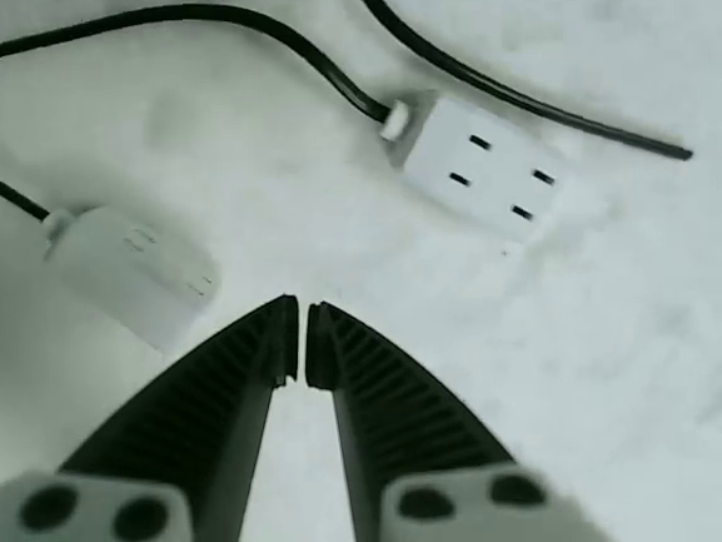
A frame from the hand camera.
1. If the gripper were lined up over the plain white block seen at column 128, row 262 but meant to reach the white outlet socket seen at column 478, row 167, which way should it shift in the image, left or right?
right
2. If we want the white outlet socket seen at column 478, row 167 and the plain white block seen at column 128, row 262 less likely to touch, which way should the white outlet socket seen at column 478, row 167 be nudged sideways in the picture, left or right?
right
